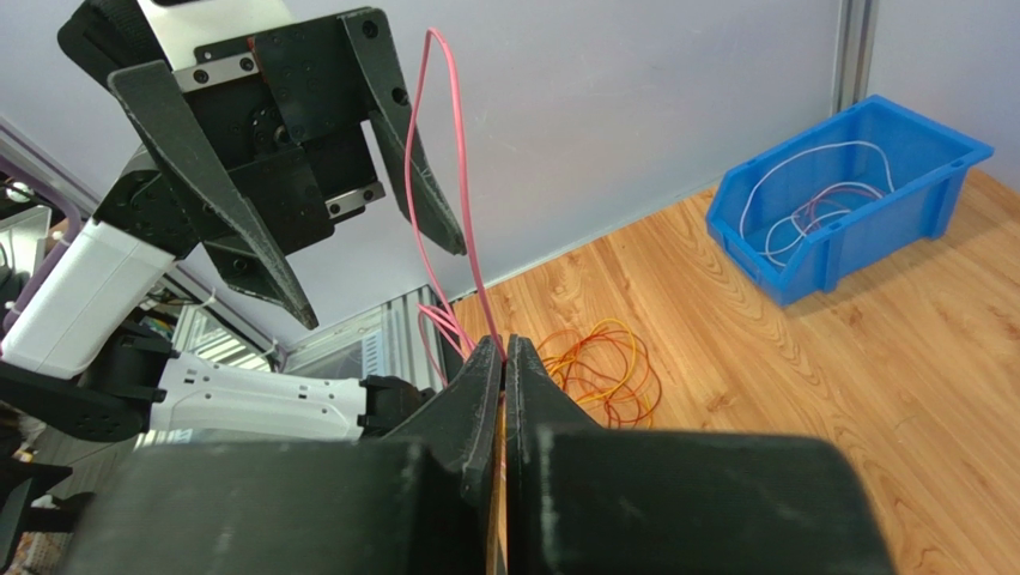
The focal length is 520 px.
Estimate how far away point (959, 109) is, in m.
0.627
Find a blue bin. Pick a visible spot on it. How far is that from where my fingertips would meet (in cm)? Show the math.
Where the fingertips would meet: at (501, 344), depth ~ 14.9 cm
Blue bin: at (933, 155), depth ~ 57.4 cm
Forward = object depth - fingertip depth = 57.4 - 14.9 = 42.5 cm
Right of the fingertips ~ 48.3 cm
Down from the fingertips ~ -16.2 cm
Distance = sqrt(forward**2 + right**2 + down**2) = sqrt(42.5**2 + 48.3**2 + (-16.2)**2) = 66.3 cm
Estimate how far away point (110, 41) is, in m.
0.260
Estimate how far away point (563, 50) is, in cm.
66.0
